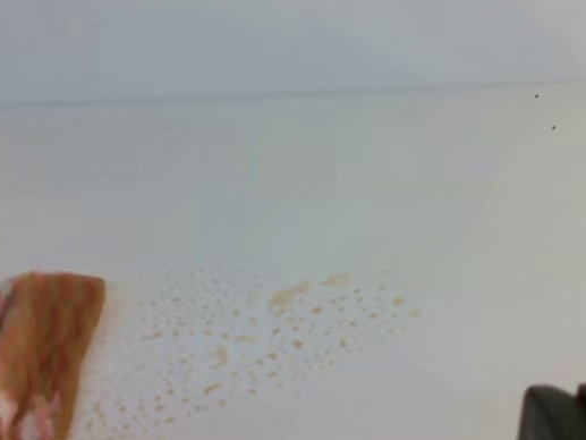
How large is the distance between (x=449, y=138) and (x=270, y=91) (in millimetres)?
156

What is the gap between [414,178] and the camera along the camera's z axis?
0.489 meters

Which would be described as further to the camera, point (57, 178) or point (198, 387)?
point (57, 178)

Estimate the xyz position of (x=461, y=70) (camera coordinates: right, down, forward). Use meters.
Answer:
(0.144, -0.126, 0.598)

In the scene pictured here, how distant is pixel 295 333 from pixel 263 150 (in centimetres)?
19.4

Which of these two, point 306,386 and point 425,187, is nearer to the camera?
point 306,386

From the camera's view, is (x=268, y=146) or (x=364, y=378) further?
(x=268, y=146)

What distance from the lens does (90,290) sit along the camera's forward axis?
362 millimetres

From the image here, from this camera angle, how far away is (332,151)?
519 millimetres

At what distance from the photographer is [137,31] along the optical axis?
21.68 inches

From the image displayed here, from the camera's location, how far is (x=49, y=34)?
0.545 metres

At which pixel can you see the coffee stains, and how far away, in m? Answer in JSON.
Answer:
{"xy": [277, 331], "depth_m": 0.360}

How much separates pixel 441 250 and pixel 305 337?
0.115 meters

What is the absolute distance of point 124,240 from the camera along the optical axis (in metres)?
0.421

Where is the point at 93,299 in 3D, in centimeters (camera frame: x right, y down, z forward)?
(-10.4, 4.2, 35.8)

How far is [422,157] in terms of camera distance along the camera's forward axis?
51.4cm

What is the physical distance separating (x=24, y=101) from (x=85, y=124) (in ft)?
0.214

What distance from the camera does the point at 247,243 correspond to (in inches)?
16.63
